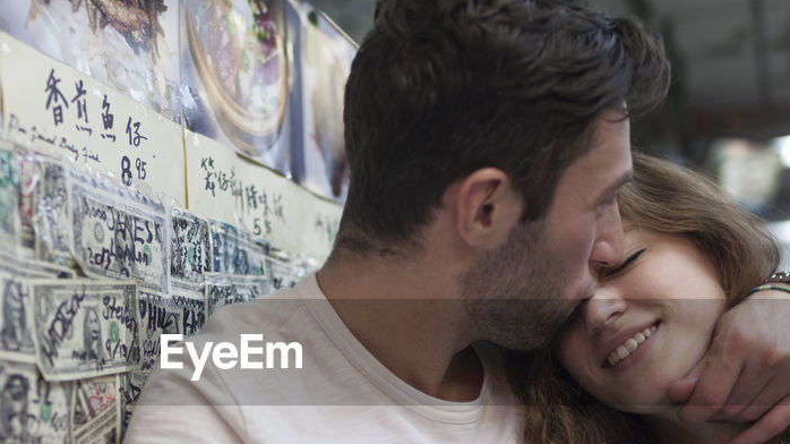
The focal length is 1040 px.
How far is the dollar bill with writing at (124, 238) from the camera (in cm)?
131.2
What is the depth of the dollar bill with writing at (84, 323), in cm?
122.2
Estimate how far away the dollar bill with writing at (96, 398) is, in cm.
124.0
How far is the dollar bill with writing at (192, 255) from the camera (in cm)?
151.4
